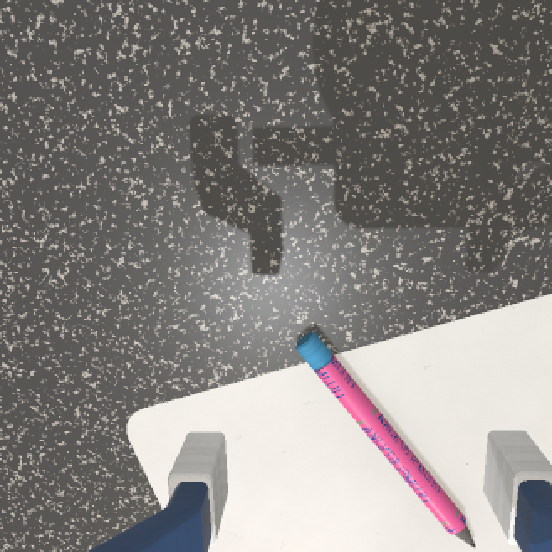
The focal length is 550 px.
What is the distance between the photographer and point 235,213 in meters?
0.213

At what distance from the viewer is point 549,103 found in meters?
0.194

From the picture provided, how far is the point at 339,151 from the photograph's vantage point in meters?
0.204

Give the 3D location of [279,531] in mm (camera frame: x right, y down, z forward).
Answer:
(2, 121, 255)

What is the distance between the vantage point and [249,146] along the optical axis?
8.11 inches

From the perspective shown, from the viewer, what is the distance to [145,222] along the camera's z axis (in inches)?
8.53

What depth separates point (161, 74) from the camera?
0.201m

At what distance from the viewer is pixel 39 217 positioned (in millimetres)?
219

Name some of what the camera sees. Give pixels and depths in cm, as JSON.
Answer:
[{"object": "pen", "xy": [383, 435], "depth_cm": 22.5}]

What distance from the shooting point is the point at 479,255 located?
21.1 centimetres
